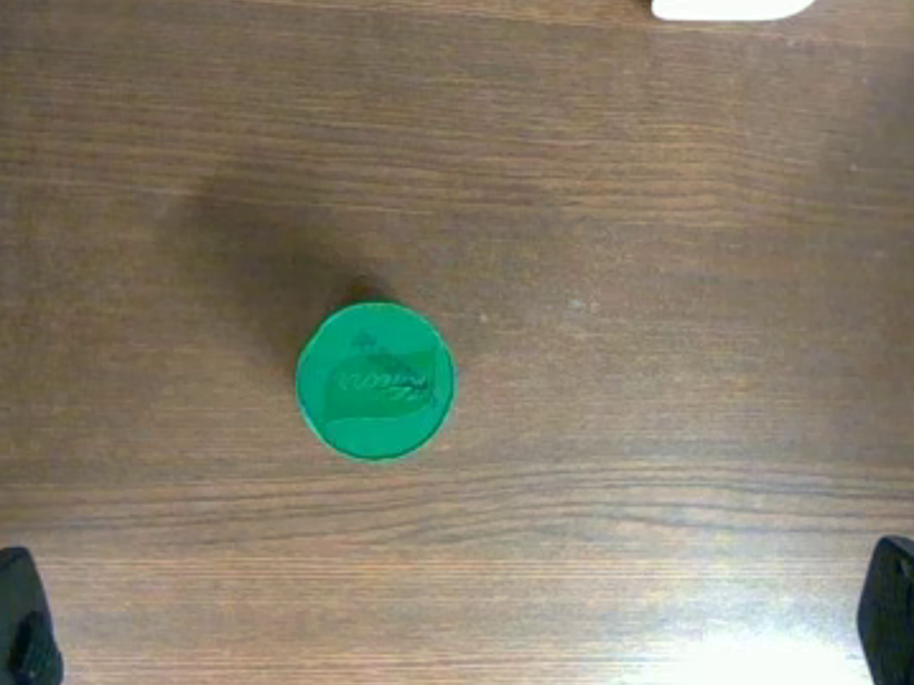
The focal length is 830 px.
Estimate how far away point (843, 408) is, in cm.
45.9
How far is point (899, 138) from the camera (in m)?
0.470
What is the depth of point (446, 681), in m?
0.422
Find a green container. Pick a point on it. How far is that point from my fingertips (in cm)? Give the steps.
Where the fingertips would meet: at (452, 589), depth ≈ 9.5 cm
Green container: at (375, 375), depth ≈ 34.0 cm
Forward = object depth - fingertip depth = 34.0 - 9.5 = 24.5 cm
Right of the fingertips ≈ -3.4 cm
Down from the fingertips ≈ -0.1 cm
Straight-line distance = sqrt(forward^2 + right^2 + down^2) = sqrt(24.5^2 + (-3.4)^2 + (-0.1)^2) = 24.7 cm
